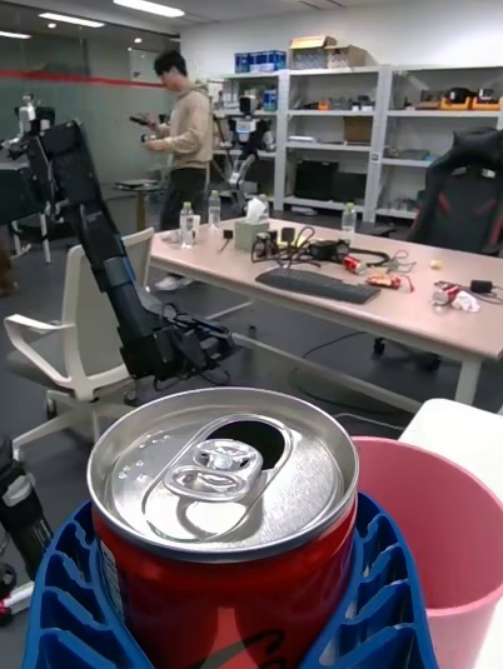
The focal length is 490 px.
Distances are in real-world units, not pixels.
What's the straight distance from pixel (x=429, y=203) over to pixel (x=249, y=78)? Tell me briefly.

The estimated distance from pixel (x=249, y=78) to pixel (x=429, y=203) is 5.10 m.

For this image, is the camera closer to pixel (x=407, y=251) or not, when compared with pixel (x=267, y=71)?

yes

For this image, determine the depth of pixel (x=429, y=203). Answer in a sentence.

From the viewpoint of this photo, pixel (x=429, y=203) is 2.95 m away.

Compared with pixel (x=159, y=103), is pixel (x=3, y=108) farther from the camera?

no

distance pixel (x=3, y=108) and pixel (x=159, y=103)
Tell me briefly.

From pixel (x=3, y=108) to pixel (x=159, y=103) it is 2.29 m.

